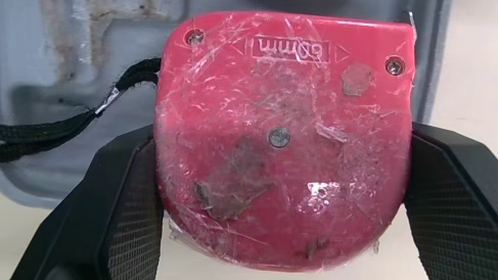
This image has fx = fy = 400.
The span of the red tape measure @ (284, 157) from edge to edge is 6 centimeters.
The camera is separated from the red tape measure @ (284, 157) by 8 centimeters.
